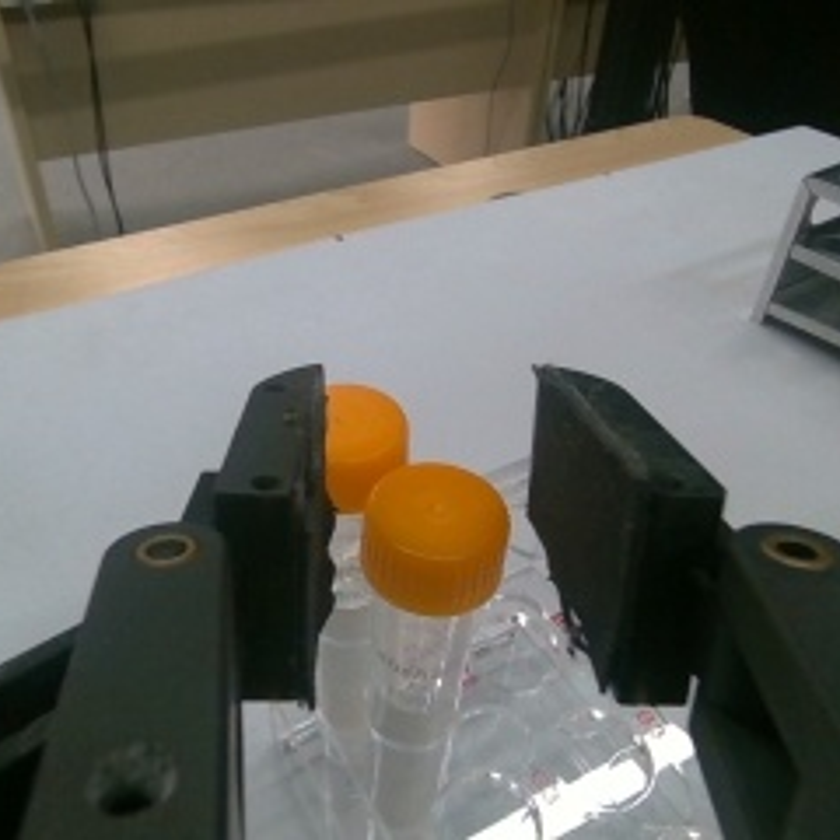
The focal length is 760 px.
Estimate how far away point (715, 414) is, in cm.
31.3
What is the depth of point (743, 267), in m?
0.406
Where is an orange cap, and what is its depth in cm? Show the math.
Pixel: (439, 512)
Endpoints: (366, 526), (503, 554)
Size in the image = √((503 − 366)² + (554 − 526)²) = 140 px
Physical size ≈ 1.9 cm
Distance from the camera = focal length × physical size ÷ size in the image = 760 × 1.9 ÷ 140 = 10.3 cm
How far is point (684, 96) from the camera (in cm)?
148.0
